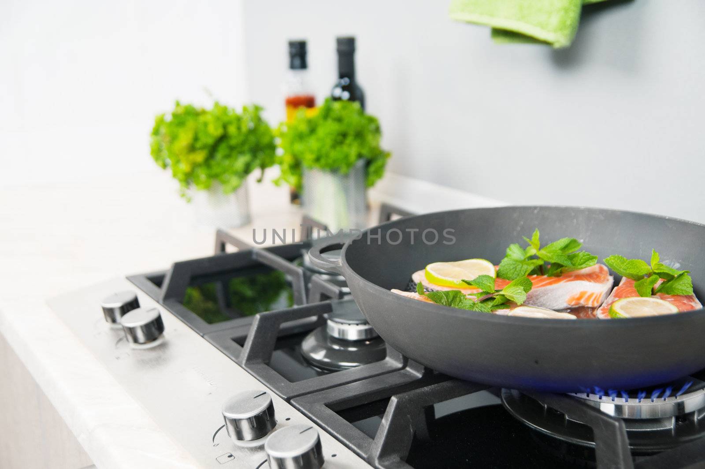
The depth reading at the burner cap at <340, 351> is 1.11 metres.
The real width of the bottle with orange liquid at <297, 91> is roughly 0.04 metres.
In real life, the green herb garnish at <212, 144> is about 0.18 metres long.
